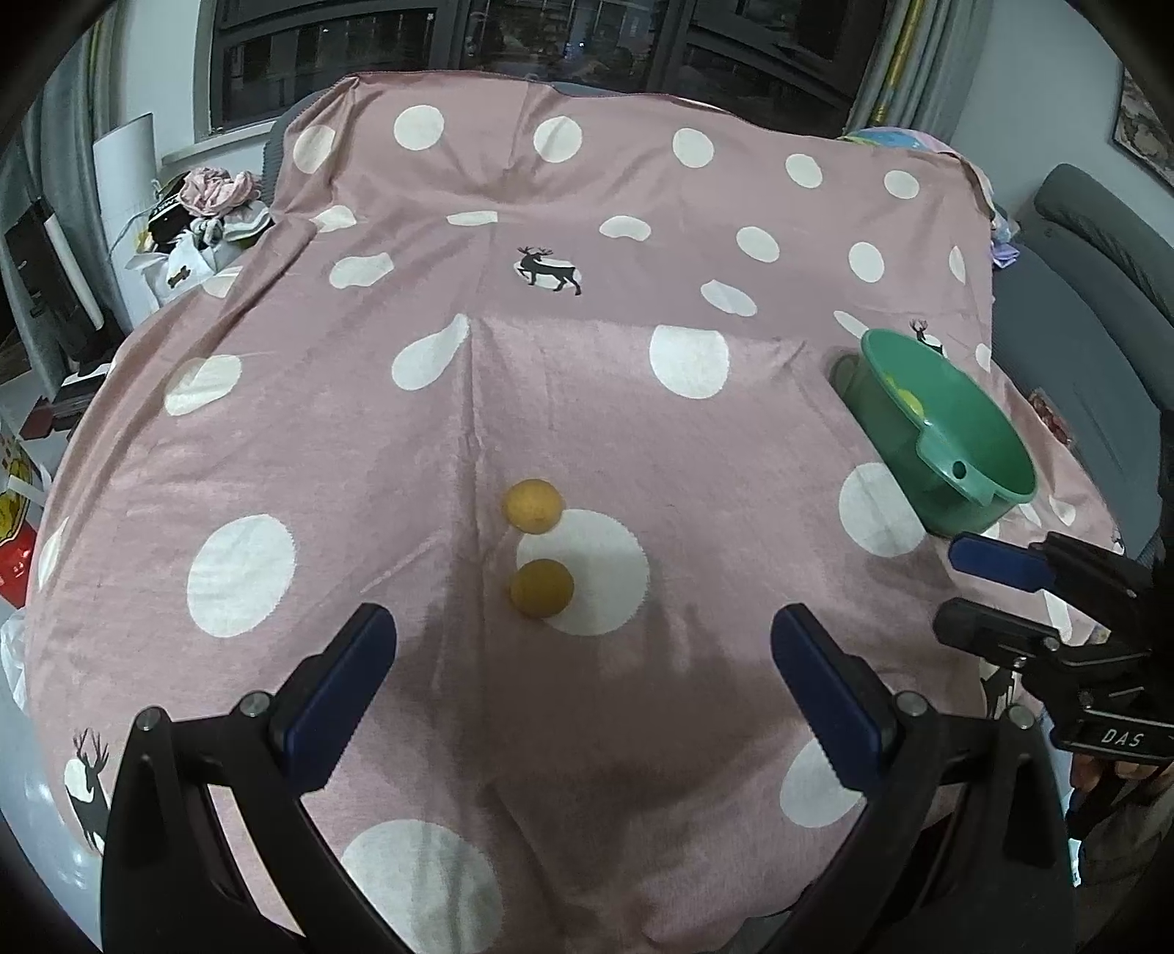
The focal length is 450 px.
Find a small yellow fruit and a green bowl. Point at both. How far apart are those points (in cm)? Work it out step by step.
Small yellow fruit: at (544, 584), depth ≈ 19.0 cm
Green bowl: at (955, 455), depth ≈ 22.0 cm
Gap across the image ≈ 26.4 cm
Depth gap = 22.0 - 19.0 = 3.0 cm
Total distance = sqrt(gap across the image^2 + depth gap^2) = sqrt(26.4^2 + 3.0^2) = 26.6 cm
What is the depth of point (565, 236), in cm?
49.6
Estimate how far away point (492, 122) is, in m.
0.451
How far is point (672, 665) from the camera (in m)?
0.194
